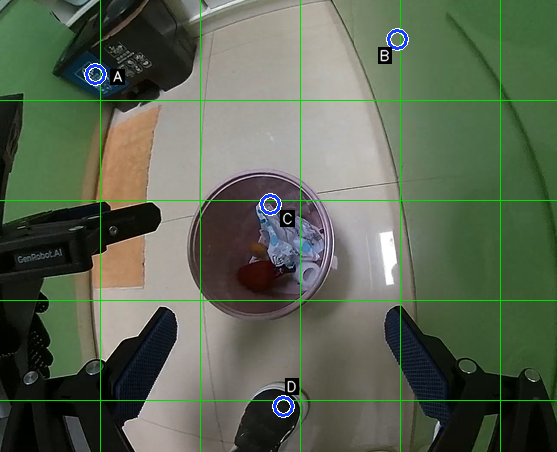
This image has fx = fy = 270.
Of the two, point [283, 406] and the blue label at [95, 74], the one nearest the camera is point [283, 406].
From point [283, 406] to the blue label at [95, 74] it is 108.7 centimetres.
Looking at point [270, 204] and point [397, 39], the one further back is point [270, 204].
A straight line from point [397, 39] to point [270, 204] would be 33.9 centimetres long.
